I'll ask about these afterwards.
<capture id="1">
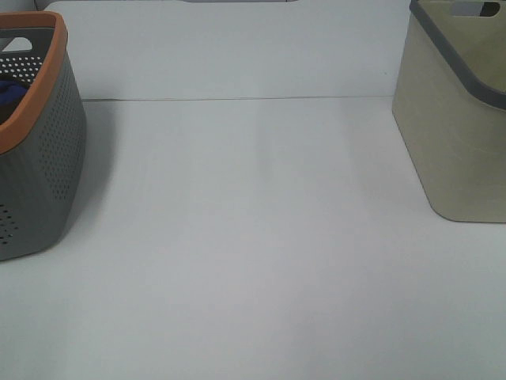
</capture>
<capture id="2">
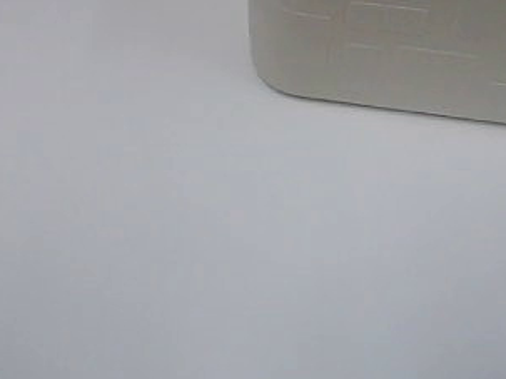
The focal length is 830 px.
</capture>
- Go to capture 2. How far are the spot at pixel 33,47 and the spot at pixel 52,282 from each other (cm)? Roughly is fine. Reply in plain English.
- Best guess: 15 cm.
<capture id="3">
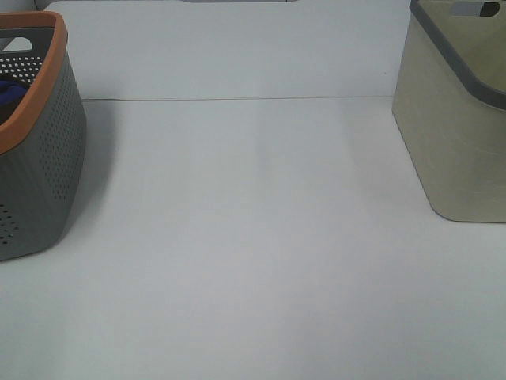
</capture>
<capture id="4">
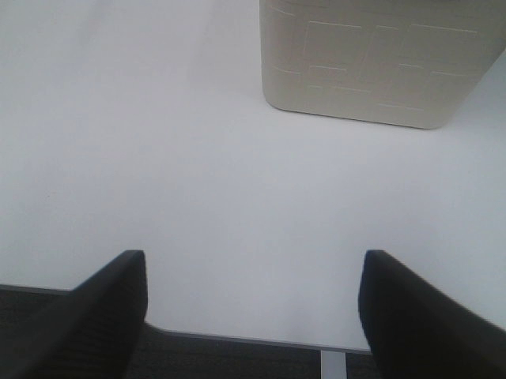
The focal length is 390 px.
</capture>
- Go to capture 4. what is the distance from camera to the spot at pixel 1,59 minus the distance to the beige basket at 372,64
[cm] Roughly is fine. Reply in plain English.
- Estimated 12 cm.
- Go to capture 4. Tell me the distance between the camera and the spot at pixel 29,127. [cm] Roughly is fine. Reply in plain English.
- Roughly 41 cm.
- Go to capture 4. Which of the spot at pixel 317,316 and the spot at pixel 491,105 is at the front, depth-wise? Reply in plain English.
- The spot at pixel 317,316, I think.
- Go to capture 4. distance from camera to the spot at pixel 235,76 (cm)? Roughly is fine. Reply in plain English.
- The depth is 46 cm.
